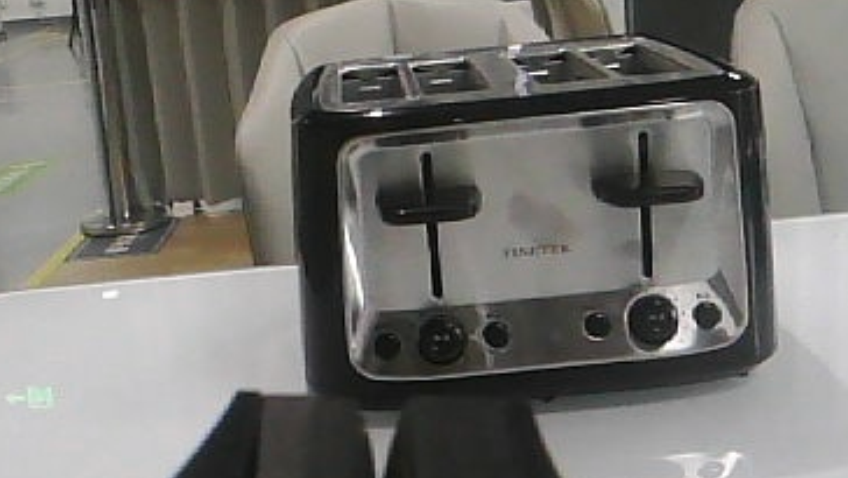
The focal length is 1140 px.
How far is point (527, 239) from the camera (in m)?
0.596
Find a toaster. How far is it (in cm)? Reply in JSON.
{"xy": [534, 227], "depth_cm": 59.4}
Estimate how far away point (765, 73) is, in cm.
130.1
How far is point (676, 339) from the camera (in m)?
0.602
